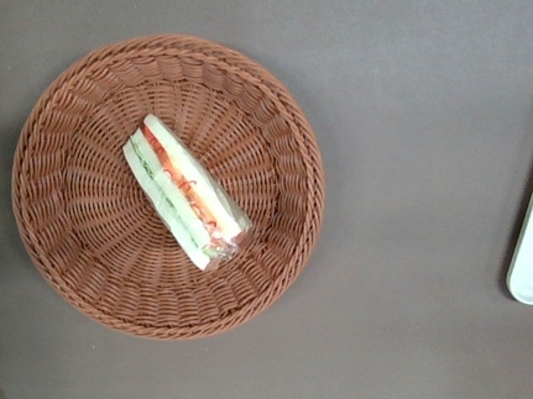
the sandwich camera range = 0.41m.
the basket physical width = 0.29m.
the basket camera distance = 0.49m.
